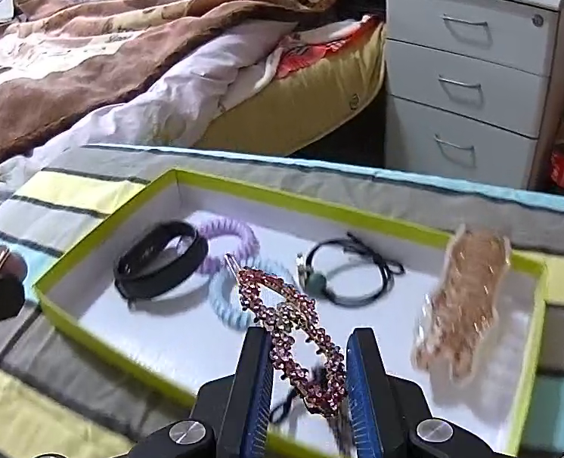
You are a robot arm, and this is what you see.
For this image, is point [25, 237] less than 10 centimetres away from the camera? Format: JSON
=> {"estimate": false}
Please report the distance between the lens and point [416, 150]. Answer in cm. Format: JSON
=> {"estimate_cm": 108.7}
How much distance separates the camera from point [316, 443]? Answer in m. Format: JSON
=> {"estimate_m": 0.204}
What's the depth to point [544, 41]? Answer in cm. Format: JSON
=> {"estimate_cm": 72.5}
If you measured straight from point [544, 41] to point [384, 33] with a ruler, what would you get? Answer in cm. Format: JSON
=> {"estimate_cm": 40.2}
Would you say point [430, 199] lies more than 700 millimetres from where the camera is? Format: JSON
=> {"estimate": false}
